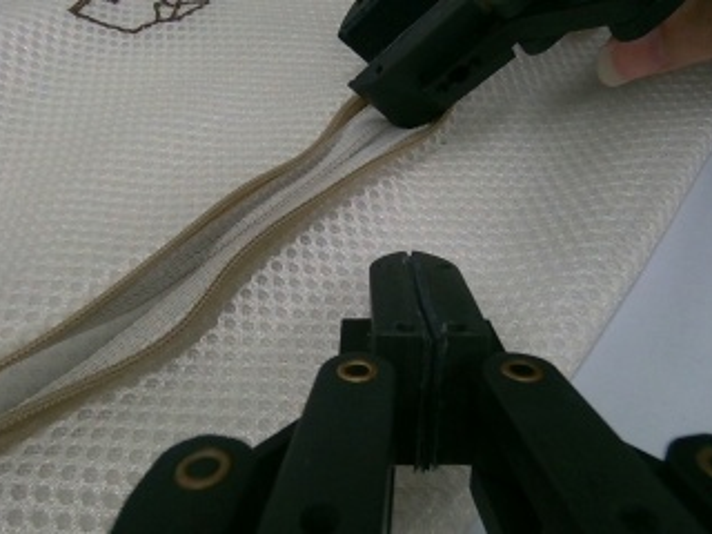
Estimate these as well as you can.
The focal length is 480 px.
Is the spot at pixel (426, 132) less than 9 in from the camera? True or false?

true

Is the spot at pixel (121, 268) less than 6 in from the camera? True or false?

true

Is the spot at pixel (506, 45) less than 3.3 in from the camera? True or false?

false

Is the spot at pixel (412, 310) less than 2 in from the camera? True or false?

false

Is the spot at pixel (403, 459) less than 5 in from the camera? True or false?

true

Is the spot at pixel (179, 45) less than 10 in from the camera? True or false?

true

